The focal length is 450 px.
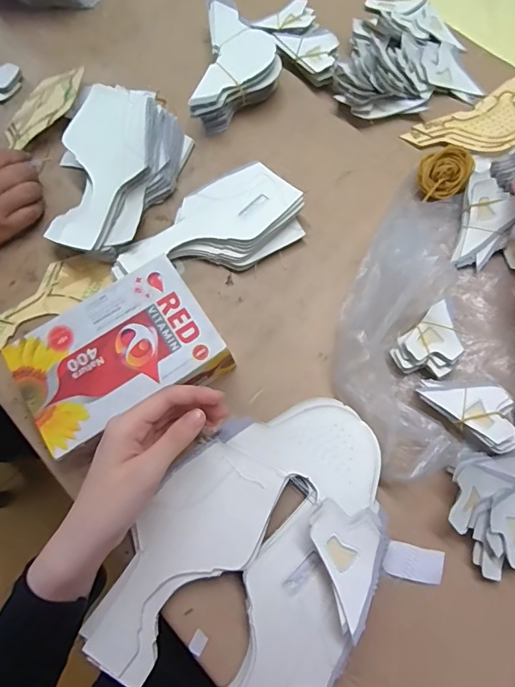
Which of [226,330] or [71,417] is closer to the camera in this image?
[71,417]

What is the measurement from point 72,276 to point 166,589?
306mm

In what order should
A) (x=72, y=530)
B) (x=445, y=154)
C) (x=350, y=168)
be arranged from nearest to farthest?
(x=72, y=530), (x=445, y=154), (x=350, y=168)

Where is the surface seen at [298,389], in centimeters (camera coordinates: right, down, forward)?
(3.9, 4.2, 42.4)

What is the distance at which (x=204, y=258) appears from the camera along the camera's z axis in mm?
462

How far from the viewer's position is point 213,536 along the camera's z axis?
37.5cm

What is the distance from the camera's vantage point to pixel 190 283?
1.514 feet

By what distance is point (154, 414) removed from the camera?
0.337 meters

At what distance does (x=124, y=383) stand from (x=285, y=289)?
0.594ft

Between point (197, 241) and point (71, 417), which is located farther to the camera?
point (197, 241)

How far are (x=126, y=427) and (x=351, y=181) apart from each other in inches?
13.50

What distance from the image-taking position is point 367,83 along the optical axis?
1.560 feet

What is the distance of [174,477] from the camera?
382 millimetres

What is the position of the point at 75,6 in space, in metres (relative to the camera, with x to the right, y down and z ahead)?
(-0.234, -0.434, 0.568)

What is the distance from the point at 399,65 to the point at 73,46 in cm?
40.4

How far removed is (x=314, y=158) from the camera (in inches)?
19.39

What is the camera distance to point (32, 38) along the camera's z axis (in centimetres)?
57.8

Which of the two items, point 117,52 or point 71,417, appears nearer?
point 71,417

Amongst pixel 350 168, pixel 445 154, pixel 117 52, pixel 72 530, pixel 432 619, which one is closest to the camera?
pixel 72 530

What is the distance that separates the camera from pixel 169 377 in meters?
0.370

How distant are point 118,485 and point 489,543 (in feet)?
0.941

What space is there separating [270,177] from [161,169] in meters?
0.115

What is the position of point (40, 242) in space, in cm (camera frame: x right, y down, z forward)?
(-22.9, -10.8, 48.5)
